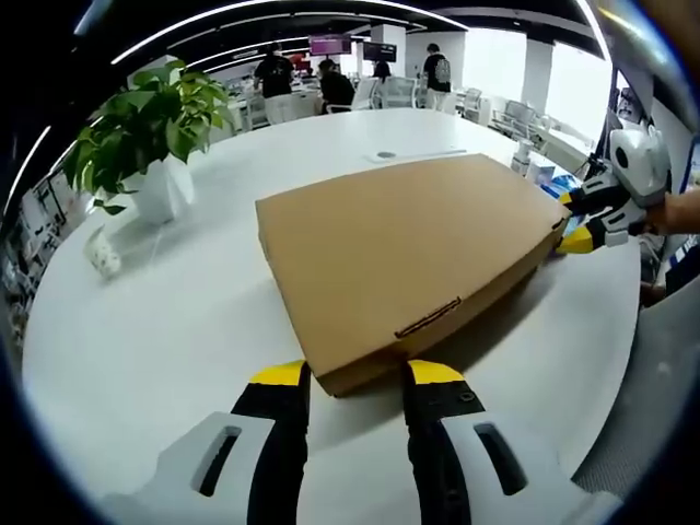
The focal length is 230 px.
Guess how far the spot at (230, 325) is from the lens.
About 19.9 centimeters.
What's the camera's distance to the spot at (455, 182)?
The camera is 19.2 centimeters from the spot at (455, 182).
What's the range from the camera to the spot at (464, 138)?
Around 61.9 centimeters.
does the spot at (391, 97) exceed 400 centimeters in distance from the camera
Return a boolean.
false
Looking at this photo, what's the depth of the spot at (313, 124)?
73.0 centimeters or so.
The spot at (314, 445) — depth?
Close to 12.8 centimeters.
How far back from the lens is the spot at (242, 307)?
The spot at (242, 307) sits about 21.3 centimeters away.
